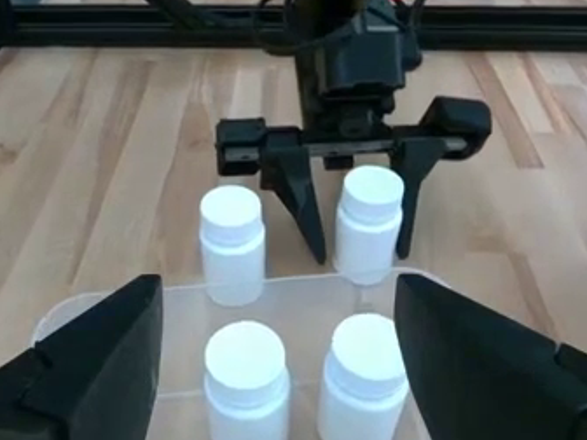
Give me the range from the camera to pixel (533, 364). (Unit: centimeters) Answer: Roughly 7.6 cm.
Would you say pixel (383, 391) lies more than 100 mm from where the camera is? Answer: yes
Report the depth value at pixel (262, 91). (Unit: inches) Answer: The camera is 22.0 in from pixel (262, 91).
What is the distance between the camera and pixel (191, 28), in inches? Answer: It's 24.2 in away.
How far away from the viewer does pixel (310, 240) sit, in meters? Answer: It's 0.375 m away.
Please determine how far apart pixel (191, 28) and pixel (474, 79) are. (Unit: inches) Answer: About 11.8 in apart.
